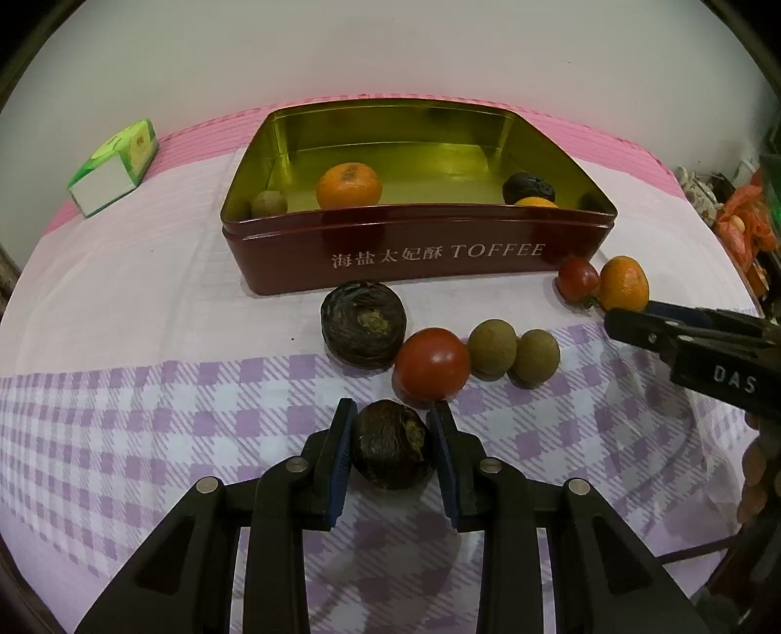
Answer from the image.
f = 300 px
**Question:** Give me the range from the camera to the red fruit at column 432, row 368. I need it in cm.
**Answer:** 11.5 cm

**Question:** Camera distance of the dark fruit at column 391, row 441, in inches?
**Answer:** 3.8 in

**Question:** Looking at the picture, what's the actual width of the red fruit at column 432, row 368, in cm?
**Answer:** 3.0 cm

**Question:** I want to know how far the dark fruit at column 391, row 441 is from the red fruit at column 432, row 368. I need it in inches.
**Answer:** 1.3 in

